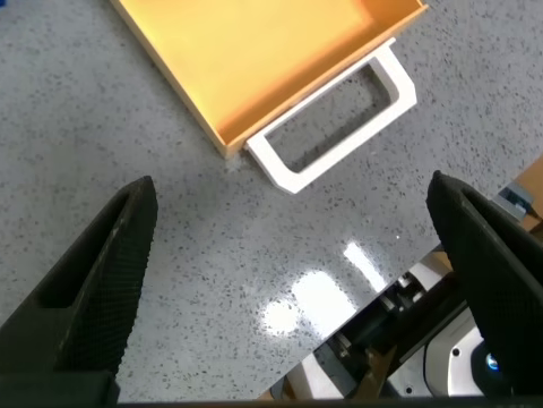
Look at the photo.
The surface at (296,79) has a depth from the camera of 33.3 cm.
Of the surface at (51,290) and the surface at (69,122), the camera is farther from the surface at (69,122).
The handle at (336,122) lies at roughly 33.5 cm from the camera.
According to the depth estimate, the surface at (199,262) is 31.3 cm from the camera.
